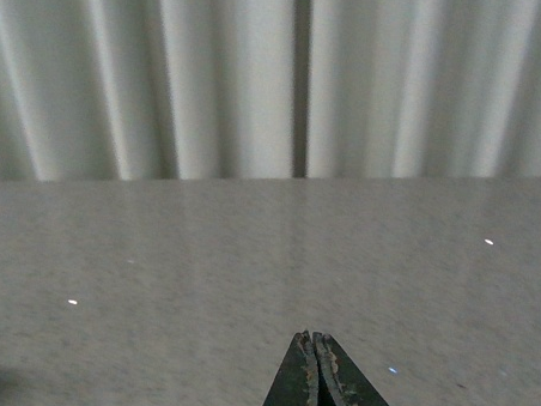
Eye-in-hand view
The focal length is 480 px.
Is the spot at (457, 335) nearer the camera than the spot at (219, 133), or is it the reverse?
The spot at (457, 335) is nearer the lens.
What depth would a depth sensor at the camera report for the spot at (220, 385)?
Estimated at 332 mm.
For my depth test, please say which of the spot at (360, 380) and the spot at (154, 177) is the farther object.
The spot at (154, 177) is the more distant one.
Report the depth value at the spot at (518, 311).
Looks like 405 mm.
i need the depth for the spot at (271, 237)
Depth: 513 mm.
